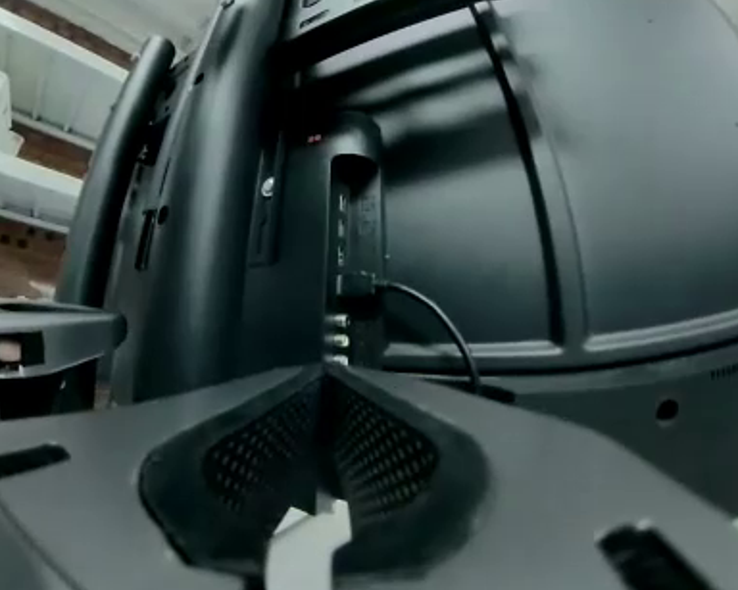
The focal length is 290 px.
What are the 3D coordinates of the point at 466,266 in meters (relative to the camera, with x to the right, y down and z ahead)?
(0.066, -0.018, 0.196)

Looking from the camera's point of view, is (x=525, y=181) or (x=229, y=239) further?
(x=525, y=181)

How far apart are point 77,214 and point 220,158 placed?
0.780 ft

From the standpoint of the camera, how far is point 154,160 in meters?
0.27

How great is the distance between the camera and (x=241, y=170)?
131mm

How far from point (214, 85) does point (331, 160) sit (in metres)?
0.11

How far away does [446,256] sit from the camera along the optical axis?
0.20m

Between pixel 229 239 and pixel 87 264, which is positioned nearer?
pixel 229 239

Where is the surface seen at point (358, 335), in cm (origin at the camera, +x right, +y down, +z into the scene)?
(-0.7, 2.9, 21.0)

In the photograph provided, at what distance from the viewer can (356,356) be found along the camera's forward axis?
0.21 metres

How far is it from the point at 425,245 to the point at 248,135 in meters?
0.14

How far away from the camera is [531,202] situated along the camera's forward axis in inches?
7.10

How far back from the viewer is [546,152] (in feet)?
0.57

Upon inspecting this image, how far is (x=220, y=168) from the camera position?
4.75 inches

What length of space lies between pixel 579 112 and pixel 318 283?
0.23m

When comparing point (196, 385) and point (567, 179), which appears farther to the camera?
point (567, 179)

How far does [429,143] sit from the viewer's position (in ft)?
0.69
